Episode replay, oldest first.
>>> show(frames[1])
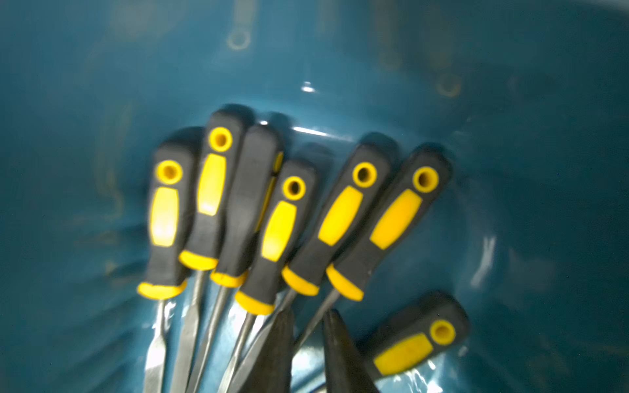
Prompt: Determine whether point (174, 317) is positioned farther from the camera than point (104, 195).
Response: Yes.

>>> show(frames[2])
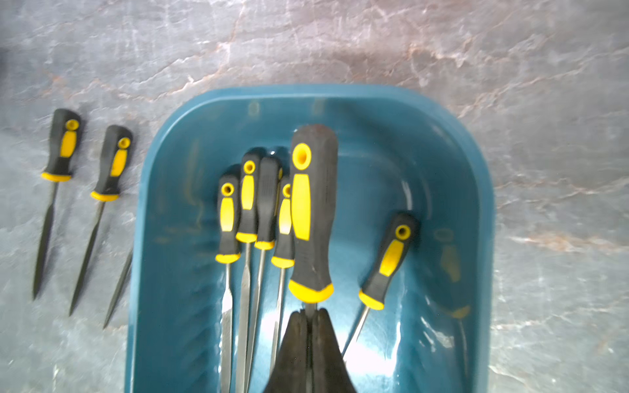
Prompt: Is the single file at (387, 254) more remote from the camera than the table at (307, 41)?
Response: No.

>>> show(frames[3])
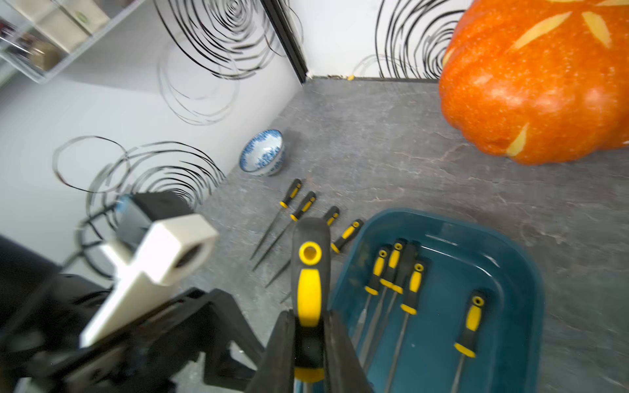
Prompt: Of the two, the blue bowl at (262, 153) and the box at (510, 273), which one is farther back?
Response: The blue bowl.

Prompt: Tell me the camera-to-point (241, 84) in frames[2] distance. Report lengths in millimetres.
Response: 179 mm.

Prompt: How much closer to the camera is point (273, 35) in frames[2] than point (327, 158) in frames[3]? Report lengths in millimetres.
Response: 295 mm.

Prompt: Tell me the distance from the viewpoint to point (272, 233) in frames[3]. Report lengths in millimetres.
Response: 429 mm.

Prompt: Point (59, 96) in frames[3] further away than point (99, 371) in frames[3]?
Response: Yes.

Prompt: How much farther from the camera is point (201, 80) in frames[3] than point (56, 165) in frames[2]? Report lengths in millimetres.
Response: 360 mm.

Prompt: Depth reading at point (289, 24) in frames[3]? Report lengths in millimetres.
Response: 637 mm.

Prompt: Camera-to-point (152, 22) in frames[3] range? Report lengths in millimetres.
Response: 463 mm.

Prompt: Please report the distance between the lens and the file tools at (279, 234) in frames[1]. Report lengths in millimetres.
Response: 85 mm.

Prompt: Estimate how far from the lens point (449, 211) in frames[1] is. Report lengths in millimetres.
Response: 88 mm.

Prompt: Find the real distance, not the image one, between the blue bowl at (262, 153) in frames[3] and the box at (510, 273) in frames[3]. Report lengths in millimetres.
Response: 485 mm.

